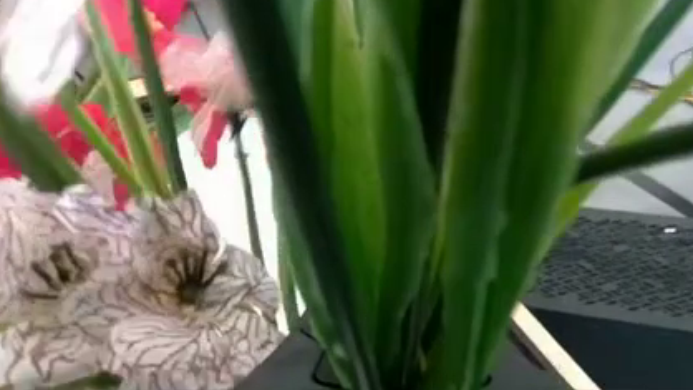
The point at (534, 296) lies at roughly 74.0 cm from the camera.
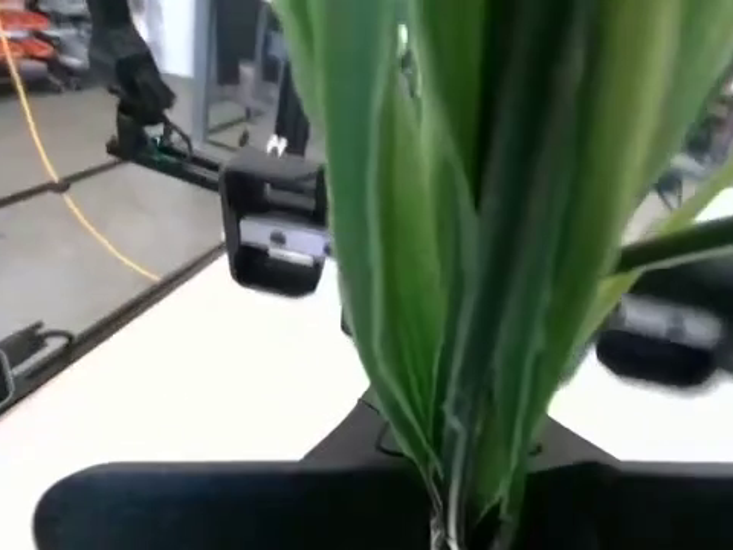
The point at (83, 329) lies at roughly 42.8 cm from the camera.
